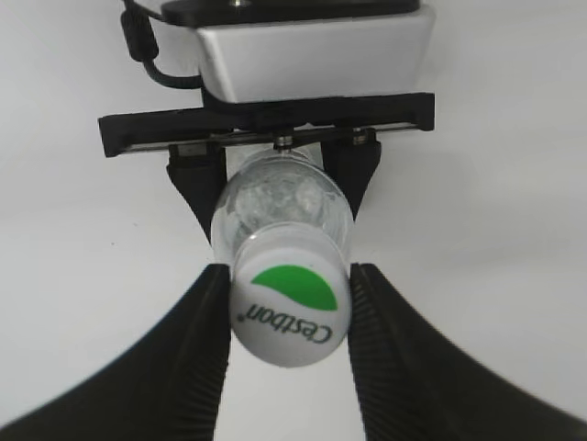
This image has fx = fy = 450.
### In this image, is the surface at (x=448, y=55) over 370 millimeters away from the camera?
no

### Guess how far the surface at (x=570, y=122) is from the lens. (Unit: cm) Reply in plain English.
Along the camera's viewing axis, the surface at (x=570, y=122) is 27.8 centimeters out.

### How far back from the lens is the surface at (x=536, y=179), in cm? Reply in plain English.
In this image, the depth of the surface at (x=536, y=179) is roughly 28.1 centimeters.

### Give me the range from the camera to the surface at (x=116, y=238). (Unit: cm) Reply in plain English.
The camera sees the surface at (x=116, y=238) at a depth of 28.8 centimeters.

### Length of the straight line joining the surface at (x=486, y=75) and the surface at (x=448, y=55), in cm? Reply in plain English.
Measured point to point, the surface at (x=486, y=75) and the surface at (x=448, y=55) are 2.7 centimeters apart.

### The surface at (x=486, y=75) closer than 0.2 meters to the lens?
no

